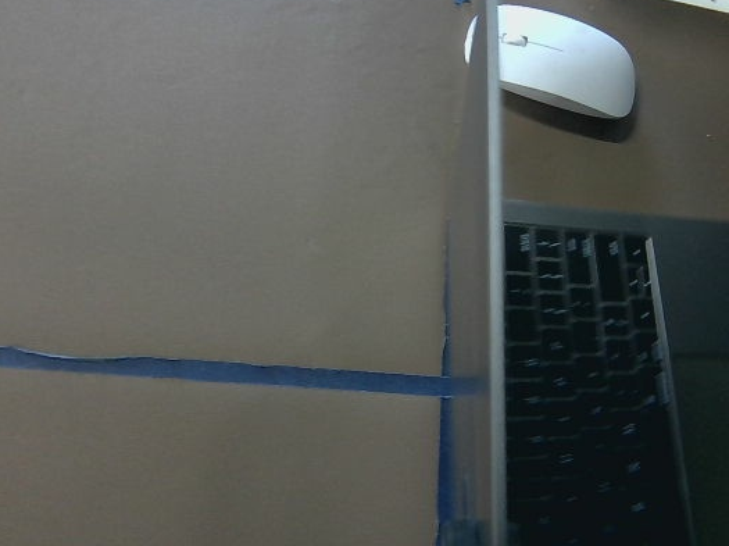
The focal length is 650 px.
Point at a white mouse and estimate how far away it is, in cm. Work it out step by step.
Position in the image: (561, 63)
Endpoints: (551, 105), (575, 19)
Span in pixels = √((575 − 551)² + (105 − 19)²) = 89 px
True span ≈ 5.8 cm
Depth = focal length × true span ÷ span in pixels = 650 × 5.8 ÷ 89 = 42.4 cm
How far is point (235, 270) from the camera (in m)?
0.328
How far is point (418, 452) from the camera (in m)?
0.321
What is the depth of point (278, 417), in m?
0.311
